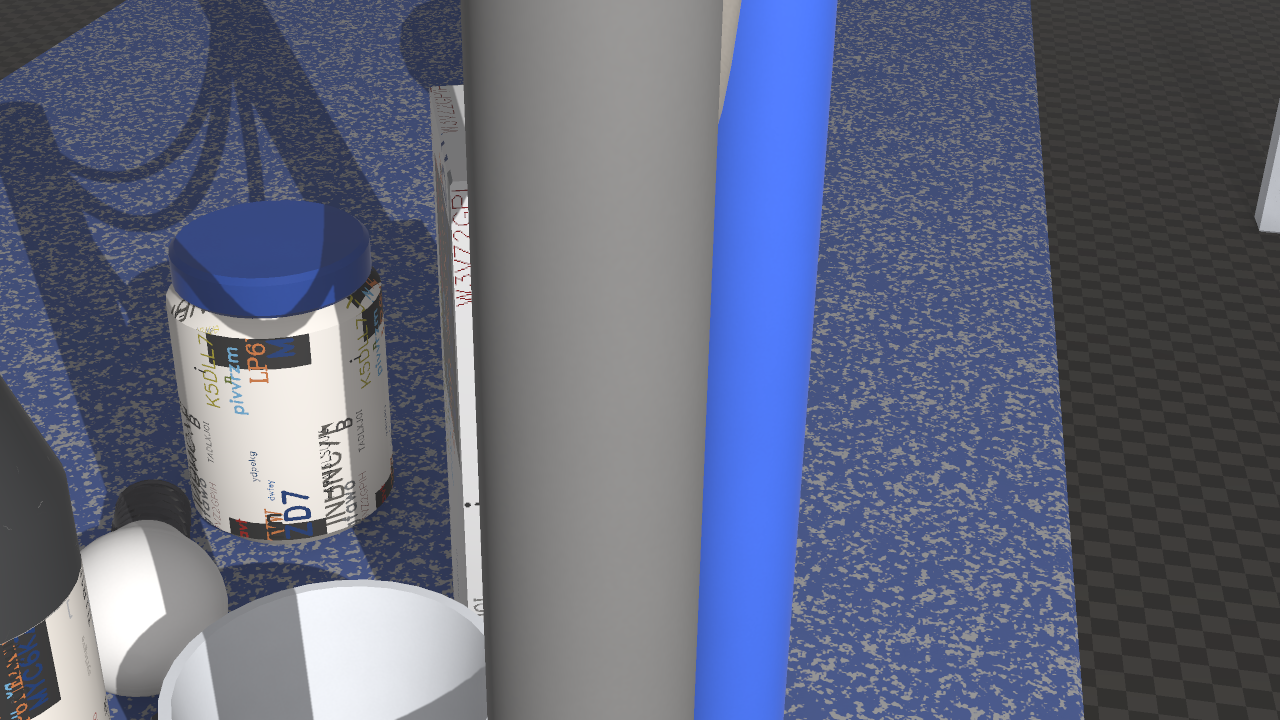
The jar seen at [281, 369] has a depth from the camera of 56 cm.
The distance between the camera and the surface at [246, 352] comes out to 55 cm.
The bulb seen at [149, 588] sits 50 cm from the camera.
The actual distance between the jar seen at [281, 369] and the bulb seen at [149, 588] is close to 9 cm.
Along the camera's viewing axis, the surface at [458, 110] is 44 cm out.
